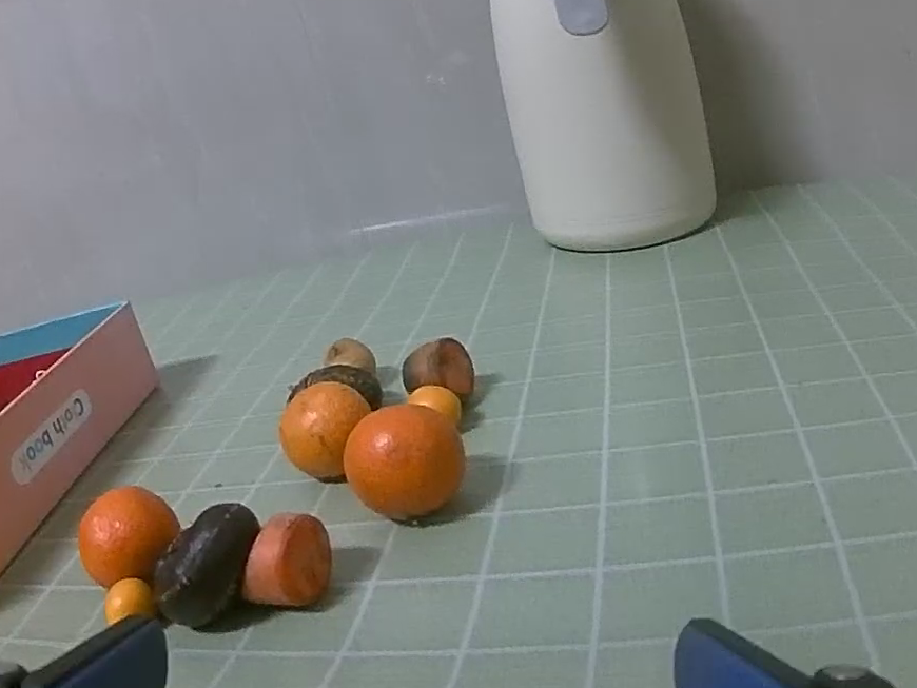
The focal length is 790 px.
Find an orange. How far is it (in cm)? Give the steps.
Position in the image: (404, 457)
Opposite edges: (347, 478), (463, 445)
Apparent size = sqrt((463 - 347)**2 + (478 - 445)**2) = 121 px
Real size ~ 4.1 cm
Depth = focal length * real size / apparent size = 790 * 4.1 / 121 = 26.8 cm
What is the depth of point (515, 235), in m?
0.569
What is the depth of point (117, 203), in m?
0.705
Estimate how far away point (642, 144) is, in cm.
44.2
